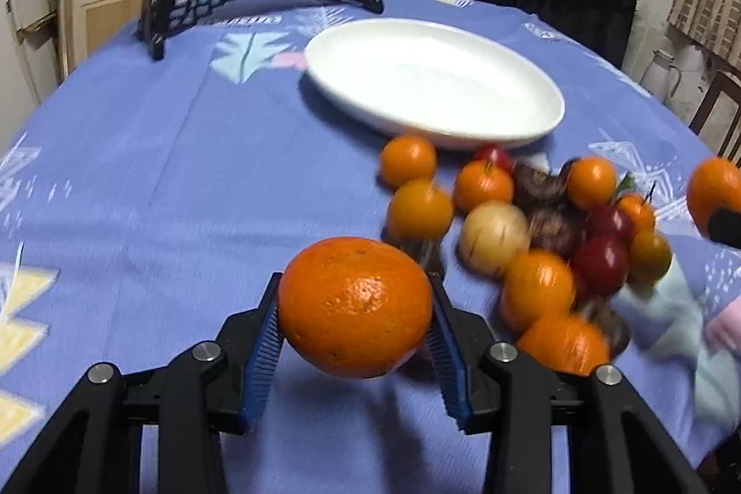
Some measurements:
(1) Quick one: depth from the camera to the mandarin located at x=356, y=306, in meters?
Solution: 0.089 m
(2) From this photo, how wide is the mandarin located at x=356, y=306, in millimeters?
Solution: 43 mm
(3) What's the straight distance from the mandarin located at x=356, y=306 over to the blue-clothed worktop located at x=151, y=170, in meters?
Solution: 0.212 m
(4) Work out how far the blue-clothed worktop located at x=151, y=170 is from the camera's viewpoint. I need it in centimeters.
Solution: 23.5 cm
